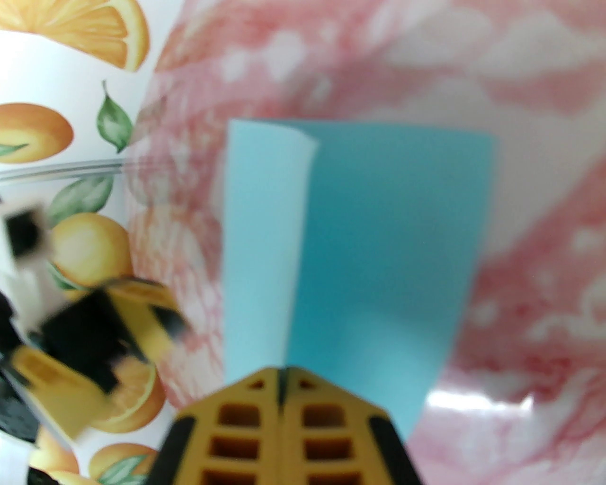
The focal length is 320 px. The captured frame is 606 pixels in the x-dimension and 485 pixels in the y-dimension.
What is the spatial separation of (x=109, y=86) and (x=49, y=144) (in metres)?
0.25

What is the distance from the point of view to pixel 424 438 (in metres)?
0.09

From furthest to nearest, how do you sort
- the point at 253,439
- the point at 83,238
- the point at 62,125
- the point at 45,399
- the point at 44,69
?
the point at 83,238 > the point at 62,125 > the point at 44,69 > the point at 45,399 > the point at 253,439

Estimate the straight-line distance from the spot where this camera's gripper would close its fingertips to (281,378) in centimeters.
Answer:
1.1

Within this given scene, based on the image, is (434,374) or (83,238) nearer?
(434,374)

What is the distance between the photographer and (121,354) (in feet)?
0.63

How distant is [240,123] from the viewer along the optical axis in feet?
0.57

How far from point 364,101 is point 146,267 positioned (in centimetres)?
48.2

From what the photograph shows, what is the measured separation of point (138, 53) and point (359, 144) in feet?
1.36

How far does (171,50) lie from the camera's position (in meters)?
0.29

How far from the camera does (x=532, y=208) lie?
6.1cm

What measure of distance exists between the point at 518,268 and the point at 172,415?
34.65 inches

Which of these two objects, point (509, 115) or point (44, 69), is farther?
point (44, 69)

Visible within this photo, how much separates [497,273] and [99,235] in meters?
0.80

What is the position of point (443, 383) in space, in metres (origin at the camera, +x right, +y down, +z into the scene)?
(0.053, 0.051, 0.087)

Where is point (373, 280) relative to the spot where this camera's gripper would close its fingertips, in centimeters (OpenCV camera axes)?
(2.9, -3.2, 2.0)

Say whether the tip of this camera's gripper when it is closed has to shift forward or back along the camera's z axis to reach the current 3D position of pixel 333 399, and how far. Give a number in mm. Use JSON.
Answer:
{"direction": "back", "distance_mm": 20}

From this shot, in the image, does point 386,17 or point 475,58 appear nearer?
point 475,58

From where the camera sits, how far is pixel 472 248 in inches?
3.06

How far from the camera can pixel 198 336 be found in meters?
0.30

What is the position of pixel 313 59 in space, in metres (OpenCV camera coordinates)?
(0.012, -0.073, 0.119)

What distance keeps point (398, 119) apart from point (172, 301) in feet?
0.48

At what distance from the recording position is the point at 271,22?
0.14 metres

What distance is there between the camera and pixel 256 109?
0.16 metres

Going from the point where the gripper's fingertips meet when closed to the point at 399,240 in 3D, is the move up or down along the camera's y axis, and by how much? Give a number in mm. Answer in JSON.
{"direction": "up", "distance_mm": 46}

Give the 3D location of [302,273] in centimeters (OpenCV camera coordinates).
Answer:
(0.8, 1.9, 14.3)

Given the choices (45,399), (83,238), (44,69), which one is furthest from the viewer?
(83,238)
